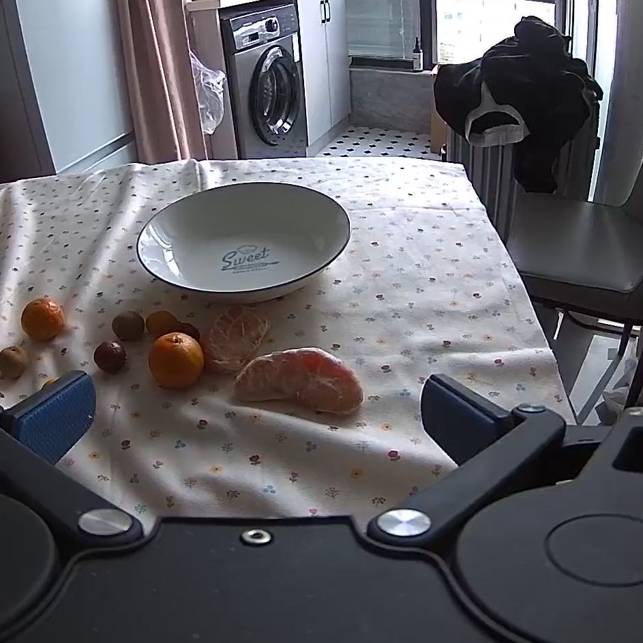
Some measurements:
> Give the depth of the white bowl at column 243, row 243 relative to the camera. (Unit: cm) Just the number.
50.6
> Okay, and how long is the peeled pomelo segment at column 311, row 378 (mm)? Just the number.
81
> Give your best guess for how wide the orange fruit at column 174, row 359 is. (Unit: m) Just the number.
0.040
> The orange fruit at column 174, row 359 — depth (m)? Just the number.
0.341
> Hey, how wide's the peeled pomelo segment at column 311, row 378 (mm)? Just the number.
38
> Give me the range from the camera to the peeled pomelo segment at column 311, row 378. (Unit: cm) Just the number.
33.2
